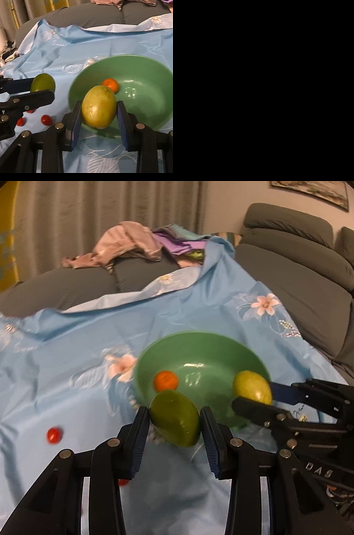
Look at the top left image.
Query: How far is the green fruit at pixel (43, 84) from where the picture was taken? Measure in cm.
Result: 12.6 cm
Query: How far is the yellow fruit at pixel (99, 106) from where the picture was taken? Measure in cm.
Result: 9.8 cm
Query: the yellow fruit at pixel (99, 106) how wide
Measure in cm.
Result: 3.3 cm
